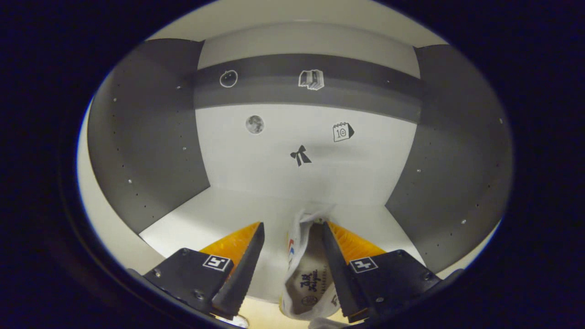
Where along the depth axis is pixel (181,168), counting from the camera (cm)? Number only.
25.8

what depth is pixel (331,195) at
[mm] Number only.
332

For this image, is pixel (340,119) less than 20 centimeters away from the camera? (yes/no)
No

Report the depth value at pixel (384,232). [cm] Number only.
22.7

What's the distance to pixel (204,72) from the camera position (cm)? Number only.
21.7

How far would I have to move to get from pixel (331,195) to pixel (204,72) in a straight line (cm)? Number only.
44.9

